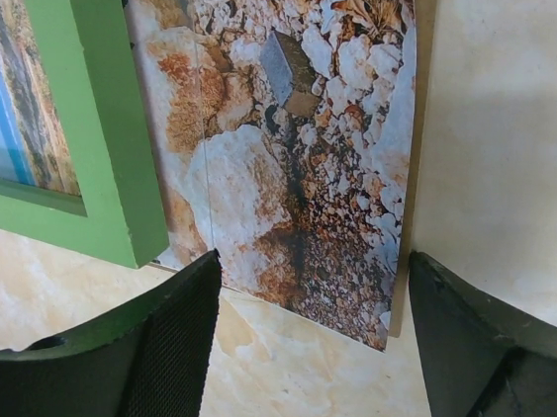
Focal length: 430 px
Report the depth value at the point at [94, 225].
a) 7.1 inches b) 4.0 inches
Answer: a
Report the depth value at the point at [324, 344].
a) 28.9 inches b) 14.7 inches c) 7.4 inches d) 3.8 inches
Answer: c
Report the depth value at the point at [330, 101].
a) 3.4 inches b) 2.2 inches c) 5.2 inches
Answer: c
Report the depth value at the point at [58, 105].
a) 2.8 inches b) 1.3 inches c) 6.2 inches
Answer: c
Report the depth value at the point at [174, 33].
a) 5.8 inches b) 9.6 inches c) 25.9 inches d) 15.8 inches
Answer: a
Report the depth value at the point at [266, 61].
a) 5.4 inches b) 3.0 inches
Answer: a
